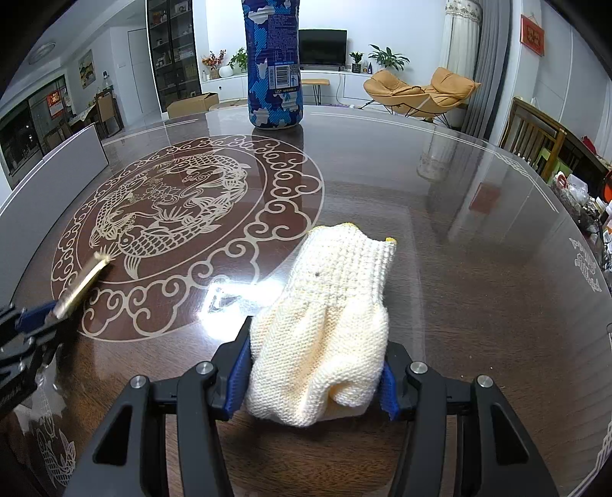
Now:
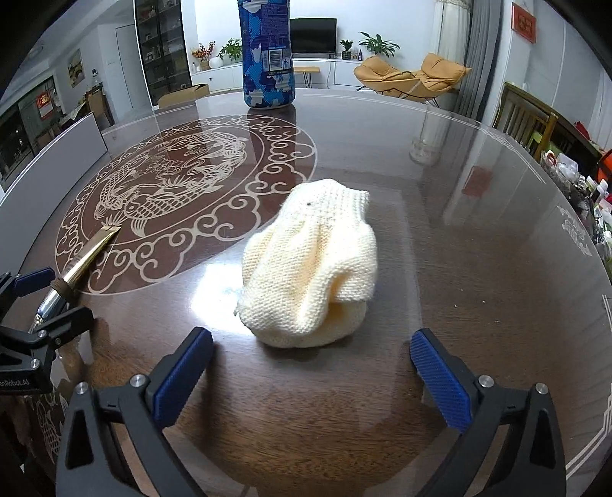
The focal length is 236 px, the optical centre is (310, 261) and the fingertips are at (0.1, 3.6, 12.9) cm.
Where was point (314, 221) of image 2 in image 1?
[321, 303]
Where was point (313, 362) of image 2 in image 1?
[311, 437]
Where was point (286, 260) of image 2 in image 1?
[285, 356]
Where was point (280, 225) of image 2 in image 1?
[281, 308]
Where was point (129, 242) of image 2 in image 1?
[122, 283]
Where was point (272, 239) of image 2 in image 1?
[272, 327]
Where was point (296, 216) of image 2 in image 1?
[301, 295]
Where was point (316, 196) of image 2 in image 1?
[328, 259]
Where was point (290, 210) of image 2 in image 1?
[296, 283]
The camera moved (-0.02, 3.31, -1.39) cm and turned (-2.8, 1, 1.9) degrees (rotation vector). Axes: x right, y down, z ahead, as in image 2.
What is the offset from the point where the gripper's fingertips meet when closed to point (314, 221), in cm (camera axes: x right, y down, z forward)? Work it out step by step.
In image 1: (321, 303)
Lens distortion: small
Without the rotation = (321, 303) rotated by (2.8, -1, -1.9) degrees = (318, 291)
Parallax in y = 291 - 221 = 70 px
Pixels from centre = 291 - 261 = 30 px
Depth = (focal length · move down - pixels from centre · move ahead) / parallax = (236 · 3.31 - 30 · (-1.39)) / 70 = (781.16 - (-41.7)) / 70 = 822.86 / 70 = 11.8 cm
Right of the camera = (x - centre x) · depth / focal length = (314 - 310) · 11.8 / 236 = 0.2 cm
Down from the camera = (y - centre y) · depth / focal length = (221 - 261) · 11.8 / 236 = -2.0 cm
Offset = (right, down, depth) - fingertips = (0.2, -2.0, 11.8) - (0.1, 3.6, 12.9) = (0.1, -5.6, -1.1) cm
Between the fingers? no
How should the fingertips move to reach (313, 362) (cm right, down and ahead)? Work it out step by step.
In image 1: (311, 437)
Lens distortion: too large to triangulate
Estimated depth ≈ 11.3 cm
Right of the camera ≈ 0.1 cm
Down from the camera ≈ 5.1 cm
Offset = (right, down, depth) - fingertips = (0.1, 5.1, 11.3) - (0.1, 3.6, 12.9) = (0.0, 1.5, -1.6) cm
Between the fingers? maybe
